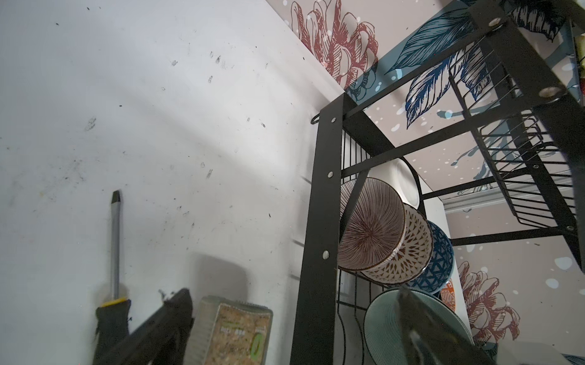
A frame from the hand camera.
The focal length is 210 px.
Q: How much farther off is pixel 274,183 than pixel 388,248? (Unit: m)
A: 0.036 m.
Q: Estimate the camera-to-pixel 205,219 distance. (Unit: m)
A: 0.207 m.
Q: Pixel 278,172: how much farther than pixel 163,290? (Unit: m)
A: 0.119 m.
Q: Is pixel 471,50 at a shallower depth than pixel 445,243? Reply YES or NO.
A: NO.
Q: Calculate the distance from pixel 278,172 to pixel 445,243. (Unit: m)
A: 0.262 m.
